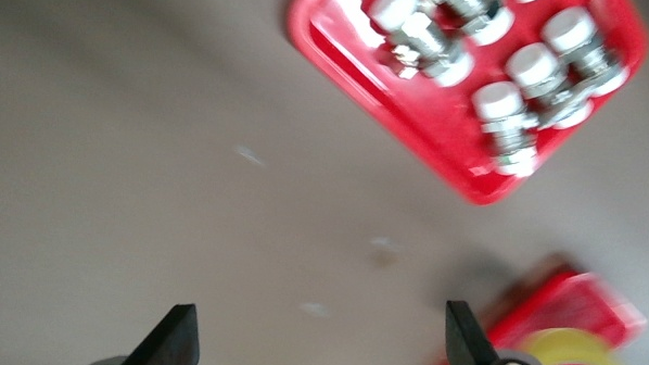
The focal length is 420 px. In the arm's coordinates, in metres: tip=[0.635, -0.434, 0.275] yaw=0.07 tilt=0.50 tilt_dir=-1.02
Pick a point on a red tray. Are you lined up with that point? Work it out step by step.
Red tray: pixel (432, 118)
Where the gripper would land: (264, 73)
Offset right in the image ≈ 0.176 m
Offset up in the image ≈ -0.069 m
Image right, in the arm's axes = (cos(yaw), sin(yaw)) = (cos(0.07), sin(0.07)) = (0.998, 0.070)
Image up, in the arm's axes = (-sin(yaw), cos(yaw)) = (-0.070, 0.998)
Move = offset right · image right + offset up · image up = 0.176 · (0.998, 0.070) + (-0.069) · (-0.070, 0.998) = (0.180, -0.057) m
Target = tip + move = (0.635, -0.434) + (0.180, -0.057) = (0.815, -0.491) m
Distance to move = √(0.180² + (-0.057)²) = 0.189 m
Lined up (within 0.02 m)? 0.189 ≥ 0.02, so no
